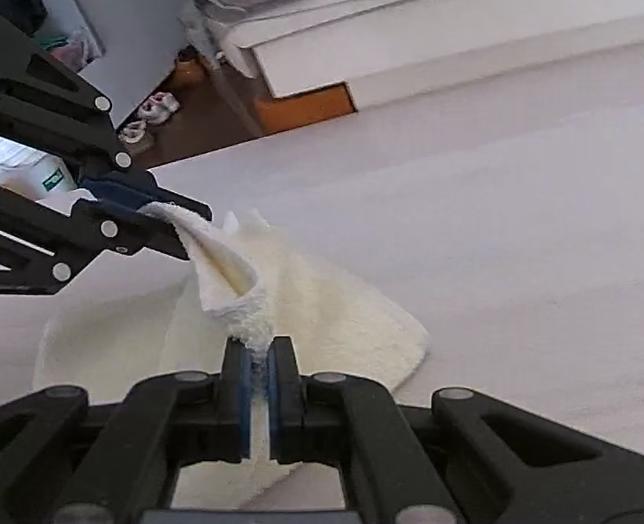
[request] what depth is point (360,11) at
(in inches)
[reply] Roughly 13.0 inches from the viewpoint.
[request] Depth of point (27,432) from the viewer (inches)?
[reply] Roughly 2.9 inches.
[request] Not the pixel distance, the real one: how far is point (360,11) from point (229,307) (inches)?
[reply] About 9.1 inches apart.
[request] Which one is closer up, point (112,488) or point (574,252)?
[reply] Point (112,488) is nearer the lens.
[request] Compute the depth of point (229,307) in camera coordinates. (in inches)
[reply] I'd estimate 6.9 inches.
[request] Distance of point (27,332) from the lens (inches)?
[reply] Somewhere near 12.5 inches.
[request] From where this photo was taken, how far away is point (202,90) (inches)?
[reply] Maybe 106.1 inches.
